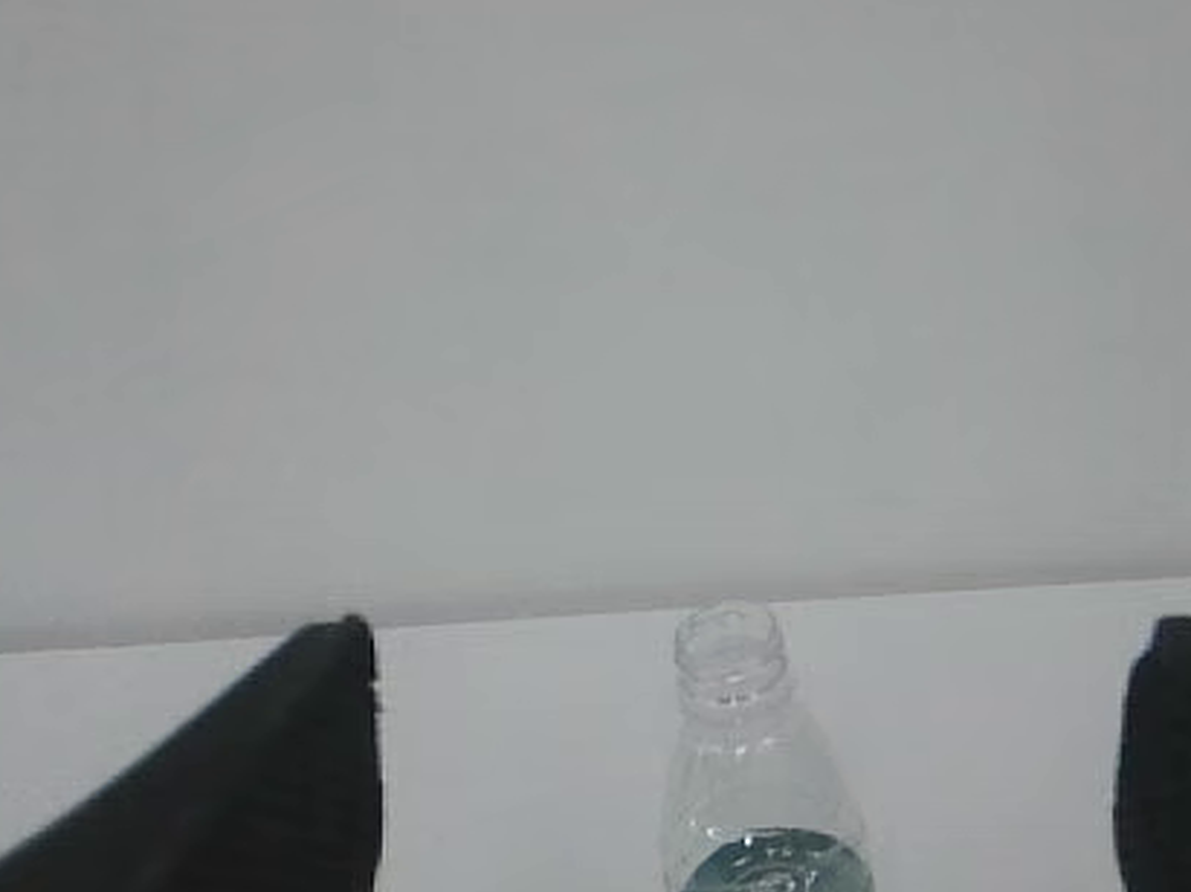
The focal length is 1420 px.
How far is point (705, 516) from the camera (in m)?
0.68
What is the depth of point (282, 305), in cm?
63.3
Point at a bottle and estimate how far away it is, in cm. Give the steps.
Position in the image: (760, 821)
Endpoints: (667, 887), (864, 855)
Apparent size = sqrt((864 - 667)^2 + (887 - 855)^2) = 200 px
Real size ≈ 5.6 cm
Depth = focal length * real size / apparent size = 1420 * 5.6 / 200 = 39.8 cm
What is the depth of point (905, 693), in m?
0.61
